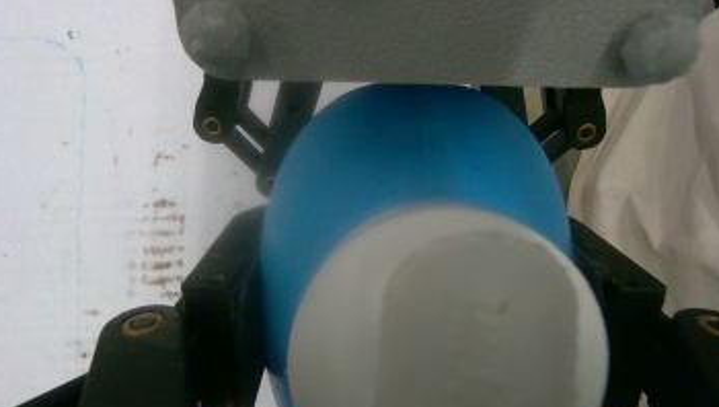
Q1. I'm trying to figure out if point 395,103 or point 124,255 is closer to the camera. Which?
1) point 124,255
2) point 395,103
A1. 2

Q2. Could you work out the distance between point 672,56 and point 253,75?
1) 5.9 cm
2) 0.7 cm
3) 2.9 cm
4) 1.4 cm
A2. 1

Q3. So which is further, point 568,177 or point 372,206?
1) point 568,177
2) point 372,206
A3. 1

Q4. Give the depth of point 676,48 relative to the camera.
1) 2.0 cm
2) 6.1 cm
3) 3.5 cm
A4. 2

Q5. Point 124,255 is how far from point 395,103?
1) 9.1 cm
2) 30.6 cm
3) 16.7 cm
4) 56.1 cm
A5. 2

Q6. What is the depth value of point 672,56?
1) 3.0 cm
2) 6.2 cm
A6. 2

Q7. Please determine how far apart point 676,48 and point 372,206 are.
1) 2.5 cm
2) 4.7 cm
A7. 2

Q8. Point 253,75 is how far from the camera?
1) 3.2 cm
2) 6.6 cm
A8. 2

